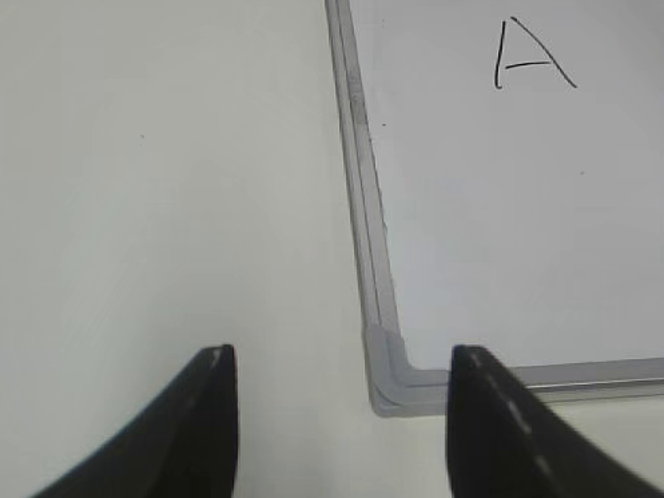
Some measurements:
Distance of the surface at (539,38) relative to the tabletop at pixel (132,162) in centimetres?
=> 32.4
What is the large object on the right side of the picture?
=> A whiteboard with a grey frame
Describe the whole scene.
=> A whiteboard with a grey frame and a rounded corner lies against a plain pale surface, with a black letter A drawn on it near the top. Two dark gripper fingers reach in from the bottom edge of the photo, and nothing is held between them.
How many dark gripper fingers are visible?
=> Two
